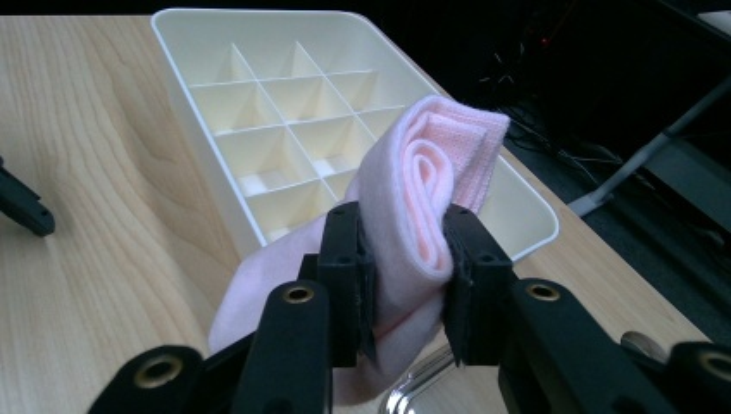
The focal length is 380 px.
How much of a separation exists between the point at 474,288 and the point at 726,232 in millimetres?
1925

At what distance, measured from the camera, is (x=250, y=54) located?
1.139ft

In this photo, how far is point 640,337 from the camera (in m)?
0.32

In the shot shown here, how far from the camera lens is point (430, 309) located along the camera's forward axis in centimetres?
8.3

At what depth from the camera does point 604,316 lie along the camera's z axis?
318 mm

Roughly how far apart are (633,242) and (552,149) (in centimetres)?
46.4

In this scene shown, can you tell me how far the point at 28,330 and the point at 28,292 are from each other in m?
0.02

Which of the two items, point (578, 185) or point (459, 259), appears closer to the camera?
point (459, 259)

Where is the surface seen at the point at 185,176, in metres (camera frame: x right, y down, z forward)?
(-0.139, -0.023, 0.290)

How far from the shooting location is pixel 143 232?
0.826 ft

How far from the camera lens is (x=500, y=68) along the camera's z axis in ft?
5.14

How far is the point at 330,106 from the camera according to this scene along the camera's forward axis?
34.6 cm

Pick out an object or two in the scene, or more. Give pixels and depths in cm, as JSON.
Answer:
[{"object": "rolled pink cloth", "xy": [431, 181], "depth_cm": 9.4}]

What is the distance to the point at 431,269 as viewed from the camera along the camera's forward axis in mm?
77

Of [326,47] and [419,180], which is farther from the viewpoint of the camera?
[326,47]

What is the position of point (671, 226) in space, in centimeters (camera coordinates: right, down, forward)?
(124.3, 8.2, 150.8)

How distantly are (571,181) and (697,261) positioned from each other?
1.750 ft

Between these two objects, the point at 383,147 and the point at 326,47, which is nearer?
the point at 383,147
